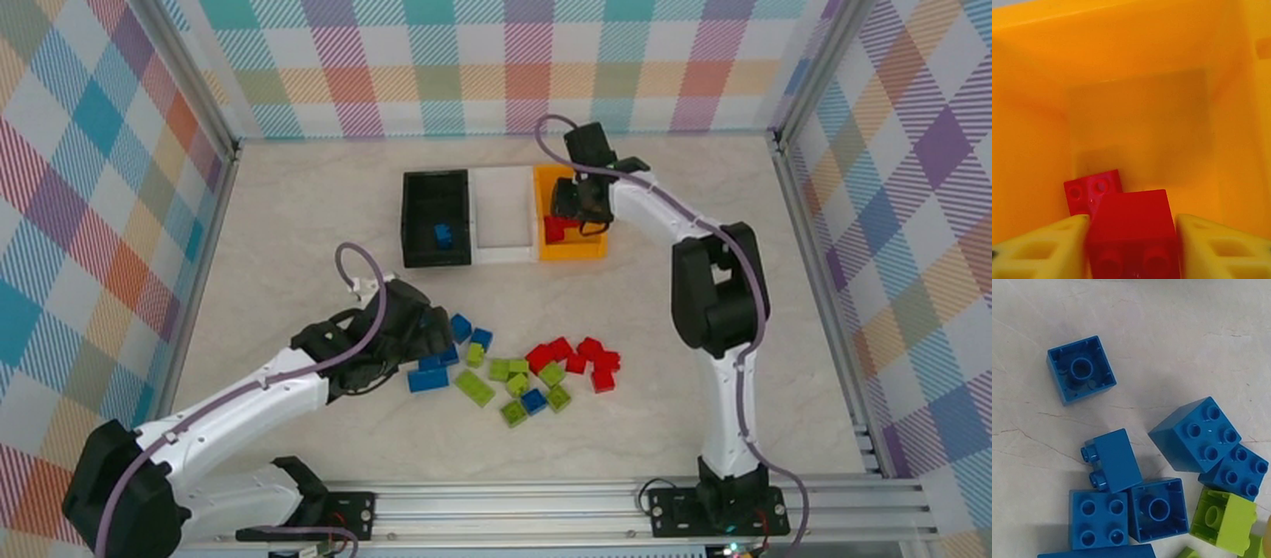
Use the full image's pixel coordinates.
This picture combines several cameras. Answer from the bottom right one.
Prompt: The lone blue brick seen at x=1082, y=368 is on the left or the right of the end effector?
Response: left

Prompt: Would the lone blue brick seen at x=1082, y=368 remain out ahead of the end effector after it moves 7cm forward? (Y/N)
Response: Y

